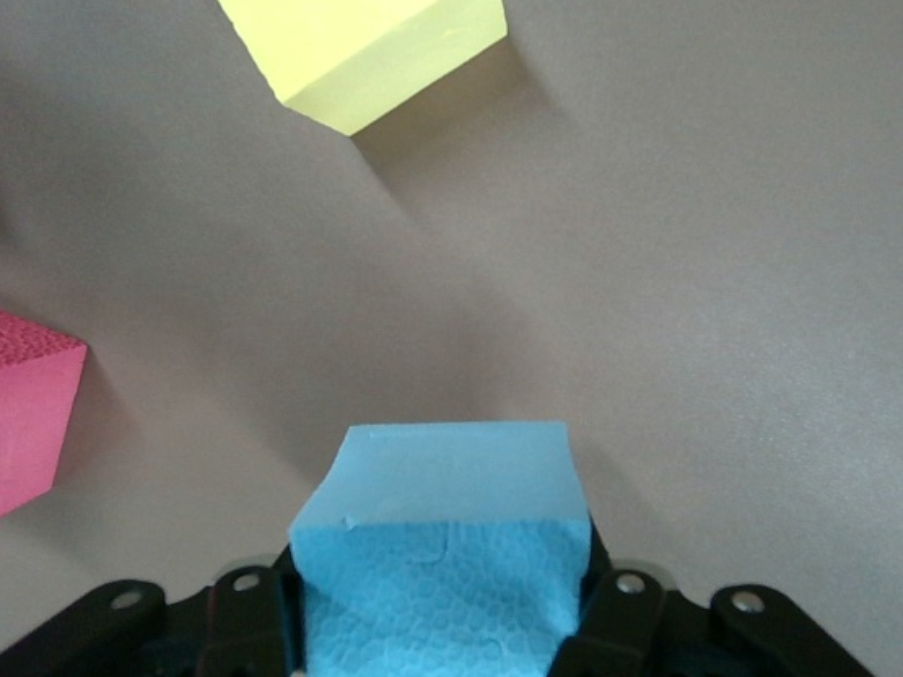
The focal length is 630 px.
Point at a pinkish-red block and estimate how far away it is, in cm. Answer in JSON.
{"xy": [23, 366], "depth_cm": 20.1}
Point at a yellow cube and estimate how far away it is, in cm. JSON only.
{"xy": [352, 8], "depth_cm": 14.8}
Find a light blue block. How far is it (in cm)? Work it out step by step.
Location: (440, 542)
Opposite edges: (295, 558), (588, 558)
Apparent size = 588 − 295 = 293 px
Physical size ≈ 5.5 cm
Depth = focal length × physical size / apparent size = 630 × 5.5 / 293 = 11.8 cm
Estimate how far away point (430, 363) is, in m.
0.220
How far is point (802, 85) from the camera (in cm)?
19.8
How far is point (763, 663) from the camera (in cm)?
9.5
